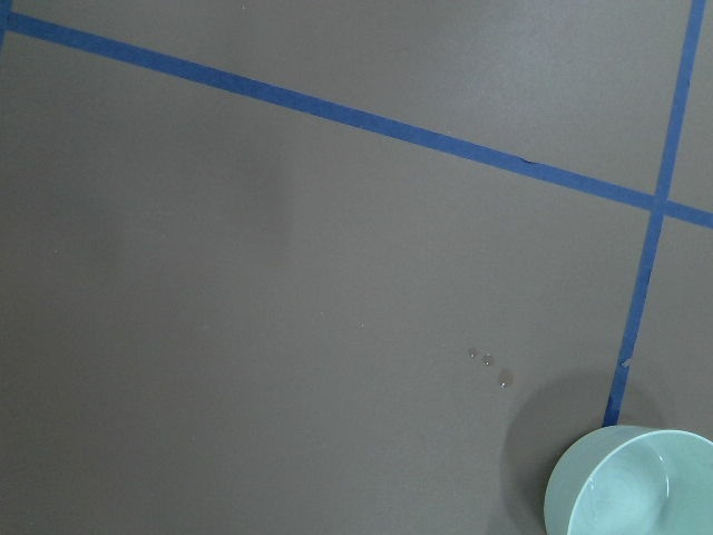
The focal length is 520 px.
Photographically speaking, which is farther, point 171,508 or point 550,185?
point 550,185

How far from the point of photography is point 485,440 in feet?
1.05

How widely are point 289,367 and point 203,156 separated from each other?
12.9cm

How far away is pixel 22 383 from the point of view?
27.7 cm

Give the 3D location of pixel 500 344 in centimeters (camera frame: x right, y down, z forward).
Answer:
(8.9, 4.6, 31.9)

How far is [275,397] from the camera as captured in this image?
29.8cm

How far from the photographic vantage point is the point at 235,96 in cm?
29.0

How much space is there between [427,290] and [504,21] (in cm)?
16.9

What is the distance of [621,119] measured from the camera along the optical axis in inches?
12.89

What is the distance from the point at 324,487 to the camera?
30.4 centimetres

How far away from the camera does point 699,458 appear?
1.012 feet

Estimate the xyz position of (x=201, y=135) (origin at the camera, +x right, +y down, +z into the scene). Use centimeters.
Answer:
(-8.7, -7.5, 28.8)

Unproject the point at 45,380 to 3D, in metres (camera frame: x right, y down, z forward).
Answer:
(-0.169, 0.060, 0.279)

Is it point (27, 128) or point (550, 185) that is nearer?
point (27, 128)

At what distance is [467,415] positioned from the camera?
31.7 centimetres

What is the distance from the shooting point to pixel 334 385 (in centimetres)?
30.4

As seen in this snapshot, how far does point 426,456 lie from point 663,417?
0.16 meters

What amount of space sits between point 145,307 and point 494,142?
0.23 metres

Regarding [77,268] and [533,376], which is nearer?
[77,268]

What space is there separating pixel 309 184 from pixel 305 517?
19.5cm

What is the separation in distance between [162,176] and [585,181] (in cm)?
25.4
